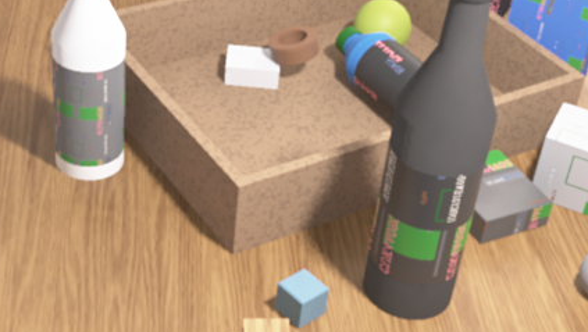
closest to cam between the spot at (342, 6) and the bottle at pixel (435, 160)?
The bottle at pixel (435, 160).
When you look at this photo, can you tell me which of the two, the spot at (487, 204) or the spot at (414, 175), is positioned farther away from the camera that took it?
The spot at (487, 204).
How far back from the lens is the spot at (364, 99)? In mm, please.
1171 millimeters.
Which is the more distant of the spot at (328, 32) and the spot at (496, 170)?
The spot at (328, 32).
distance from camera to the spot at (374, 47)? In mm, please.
1141 millimeters.
